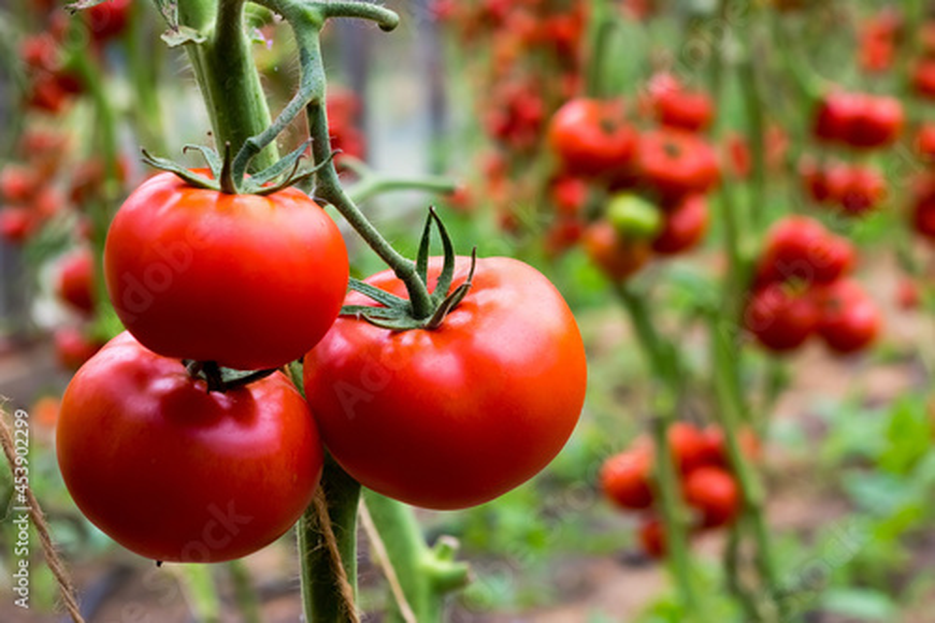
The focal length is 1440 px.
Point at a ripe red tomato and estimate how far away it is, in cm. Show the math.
Location: (451, 390)
Edges: (324, 438), (578, 341)
Size in pixels = √((578 − 324)² + (438 − 341)²) = 272 px
Real size ≈ 9.0 cm
Depth = focal length × real size / size in pixels = 1440 × 9.0 / 272 = 47.6 cm
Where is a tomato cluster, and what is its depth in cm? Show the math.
Location: (634, 174)
Edges: (606, 274), (662, 73)
Size in pixels = √((662 − 606)² + (274 − 73)²) = 209 px
Real size ≈ 14.7 cm
Depth = focal length × real size / size in pixels = 1440 × 14.7 / 209 = 101.3 cm
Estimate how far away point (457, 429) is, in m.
0.47
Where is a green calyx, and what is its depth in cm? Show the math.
Location: (238, 174)
Edges: (143, 159), (330, 161)
Size in pixels = √((330 − 143)² + (161 − 159)²) = 187 px
Real size ≈ 5.9 cm
Depth = focal length × real size / size in pixels = 1440 × 5.9 / 187 = 45.4 cm
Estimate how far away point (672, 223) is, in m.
1.03
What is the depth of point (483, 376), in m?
0.48
